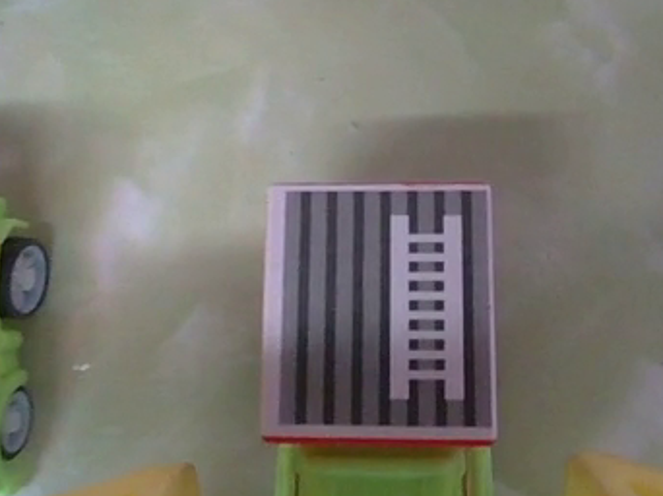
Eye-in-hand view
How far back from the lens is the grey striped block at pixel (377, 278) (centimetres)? 8.4
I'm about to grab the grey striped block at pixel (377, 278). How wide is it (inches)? 1.0
